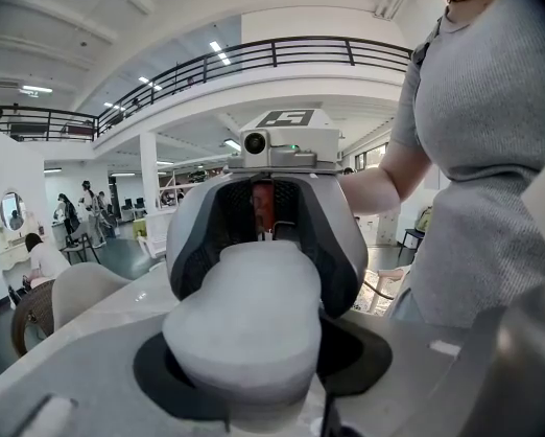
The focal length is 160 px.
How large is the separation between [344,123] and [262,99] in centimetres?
247.6

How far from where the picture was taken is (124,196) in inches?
196.09

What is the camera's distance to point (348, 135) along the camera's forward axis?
14.195 ft

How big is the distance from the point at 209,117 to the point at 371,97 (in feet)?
10.241

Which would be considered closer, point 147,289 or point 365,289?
point 147,289

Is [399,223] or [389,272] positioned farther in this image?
[399,223]

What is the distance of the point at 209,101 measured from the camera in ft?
7.175

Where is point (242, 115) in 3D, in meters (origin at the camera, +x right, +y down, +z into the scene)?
(-0.633, -2.312, 3.141)

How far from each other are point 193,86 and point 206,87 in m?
0.696

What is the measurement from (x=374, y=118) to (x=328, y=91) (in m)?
1.969

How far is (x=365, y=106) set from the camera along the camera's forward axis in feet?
8.318

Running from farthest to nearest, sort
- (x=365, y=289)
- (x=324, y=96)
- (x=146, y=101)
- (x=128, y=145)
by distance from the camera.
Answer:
(x=128, y=145), (x=146, y=101), (x=324, y=96), (x=365, y=289)

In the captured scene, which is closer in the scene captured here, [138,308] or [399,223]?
[138,308]

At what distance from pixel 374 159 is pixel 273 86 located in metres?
4.254

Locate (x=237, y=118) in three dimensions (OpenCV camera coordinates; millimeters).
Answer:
(-777, -2323, 3259)

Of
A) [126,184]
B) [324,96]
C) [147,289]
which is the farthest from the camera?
[126,184]

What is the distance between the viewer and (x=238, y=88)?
2.085 meters

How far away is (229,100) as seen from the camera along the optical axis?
7.083 ft

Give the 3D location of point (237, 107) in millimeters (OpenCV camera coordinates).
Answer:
(-555, -1866, 2287)

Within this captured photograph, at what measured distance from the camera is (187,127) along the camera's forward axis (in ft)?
10.668

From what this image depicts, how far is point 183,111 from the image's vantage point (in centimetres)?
226.7

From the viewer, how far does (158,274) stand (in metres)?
0.496

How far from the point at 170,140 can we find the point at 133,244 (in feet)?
9.838
